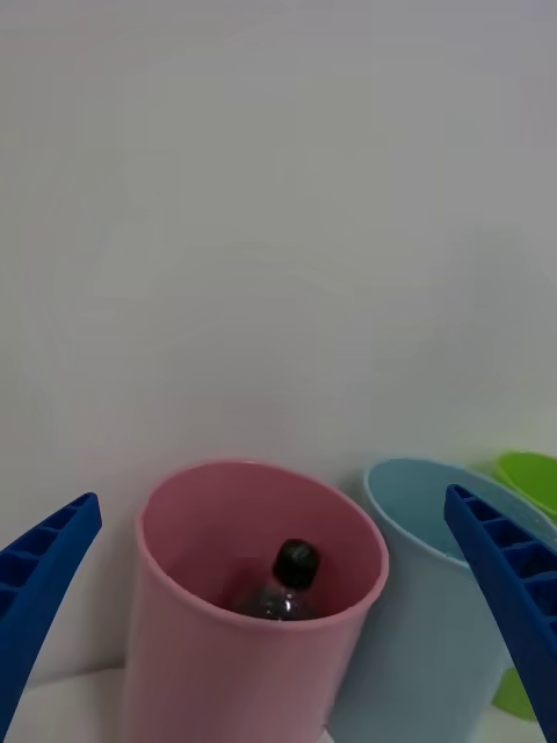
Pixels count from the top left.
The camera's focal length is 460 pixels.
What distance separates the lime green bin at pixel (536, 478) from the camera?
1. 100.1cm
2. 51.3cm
2
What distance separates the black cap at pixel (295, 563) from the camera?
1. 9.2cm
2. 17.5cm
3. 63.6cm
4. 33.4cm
4
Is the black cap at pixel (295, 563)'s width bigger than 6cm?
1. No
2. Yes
1
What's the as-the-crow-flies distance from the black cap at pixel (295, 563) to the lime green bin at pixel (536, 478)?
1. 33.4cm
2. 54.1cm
1
